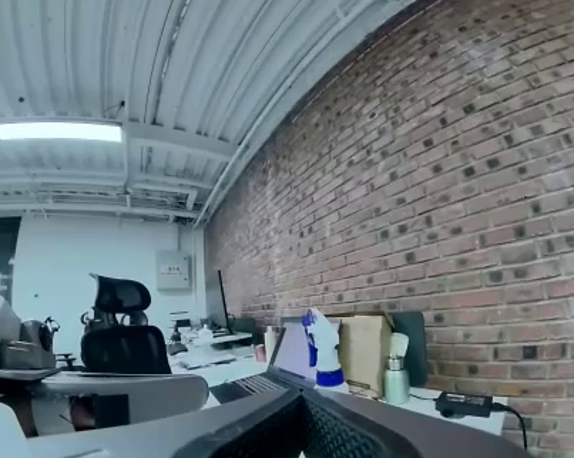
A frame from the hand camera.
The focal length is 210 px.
In this picture, how far from the camera is the spot at [356, 253], in metres? Round it. Tell me briefly.
=> Maybe 0.91 m.
For my depth test, please say which of the spot at [210, 293] and the spot at [258, 350] is the farther object. Answer in a sentence.
=> That would be the spot at [210, 293].
From the camera's point of view, is the spot at [494, 204] or the spot at [324, 261] farther away? Tell me briefly.
=> Looks like the spot at [324, 261].
